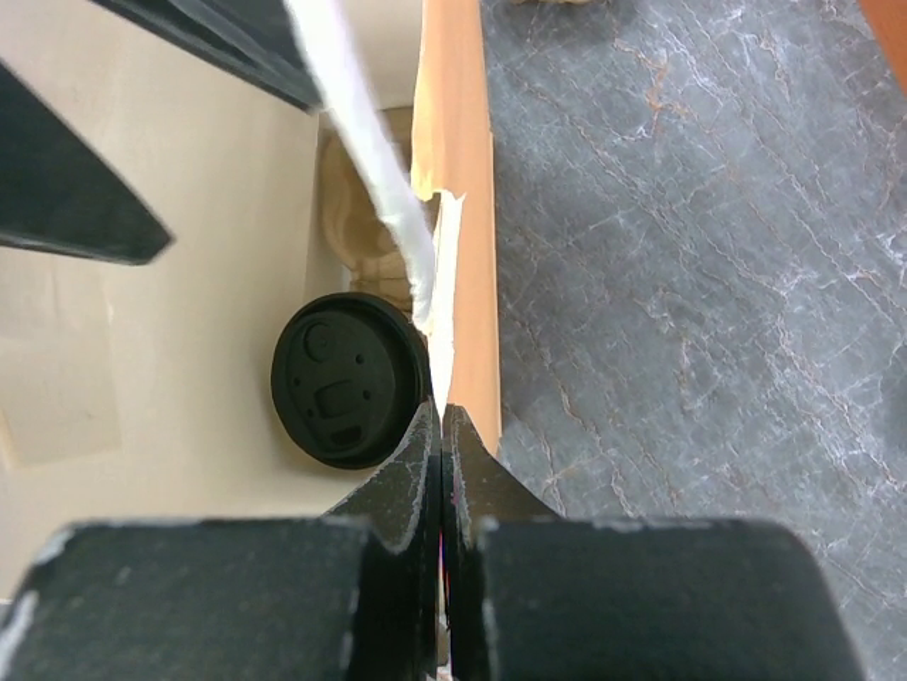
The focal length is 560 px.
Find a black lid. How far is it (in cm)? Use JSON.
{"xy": [350, 361], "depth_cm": 26.8}
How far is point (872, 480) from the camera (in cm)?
36.0
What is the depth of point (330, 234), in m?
0.348
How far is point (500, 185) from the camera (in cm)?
38.9
